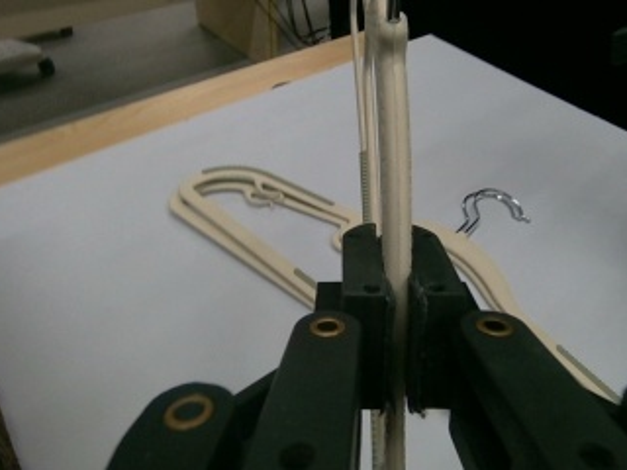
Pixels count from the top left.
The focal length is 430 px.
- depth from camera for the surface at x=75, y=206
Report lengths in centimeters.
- 36.9 centimeters
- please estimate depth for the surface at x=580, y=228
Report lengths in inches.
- 14.3 inches
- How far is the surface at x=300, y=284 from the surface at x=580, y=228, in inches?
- 10.1 inches
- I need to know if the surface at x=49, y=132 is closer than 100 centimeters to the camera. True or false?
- True
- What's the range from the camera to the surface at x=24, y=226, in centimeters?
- 35.4 centimeters
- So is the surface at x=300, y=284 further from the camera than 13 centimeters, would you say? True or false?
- True
